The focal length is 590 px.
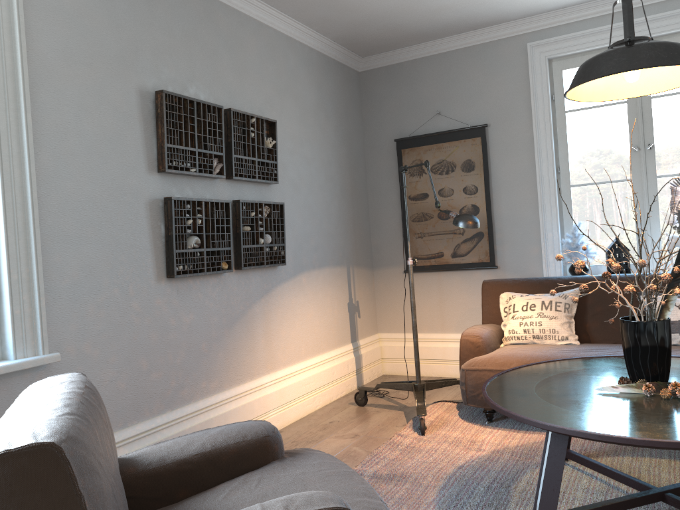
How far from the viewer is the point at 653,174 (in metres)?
4.14

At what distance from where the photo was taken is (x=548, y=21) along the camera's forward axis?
14.3ft

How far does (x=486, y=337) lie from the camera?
362 cm

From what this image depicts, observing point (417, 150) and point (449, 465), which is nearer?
point (449, 465)

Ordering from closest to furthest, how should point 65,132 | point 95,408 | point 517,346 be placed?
point 95,408 < point 65,132 < point 517,346

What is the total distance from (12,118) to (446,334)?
3.55 metres

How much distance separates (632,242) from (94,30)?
3689 millimetres

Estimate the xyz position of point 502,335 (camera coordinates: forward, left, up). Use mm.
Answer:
(3898, -1075, -559)

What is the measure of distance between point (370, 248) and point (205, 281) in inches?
84.3

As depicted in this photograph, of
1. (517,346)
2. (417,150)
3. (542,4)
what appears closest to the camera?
(517,346)

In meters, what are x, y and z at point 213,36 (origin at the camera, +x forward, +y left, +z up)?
(3.47, 0.74, 1.27)

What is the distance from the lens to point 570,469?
8.98 ft

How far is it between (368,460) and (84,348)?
146 cm

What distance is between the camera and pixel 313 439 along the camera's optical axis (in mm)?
3480

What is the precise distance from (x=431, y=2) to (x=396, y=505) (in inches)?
125

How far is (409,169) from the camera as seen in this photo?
4923mm

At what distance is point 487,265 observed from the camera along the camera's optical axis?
465cm

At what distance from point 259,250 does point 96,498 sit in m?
2.50

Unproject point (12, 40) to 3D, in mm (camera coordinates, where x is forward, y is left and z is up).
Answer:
(2346, 1303, 838)

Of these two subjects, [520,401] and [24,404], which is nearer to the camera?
[24,404]

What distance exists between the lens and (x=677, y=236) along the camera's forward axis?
3.90m

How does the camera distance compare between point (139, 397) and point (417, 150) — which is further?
point (417, 150)

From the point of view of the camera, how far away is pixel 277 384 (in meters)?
3.77
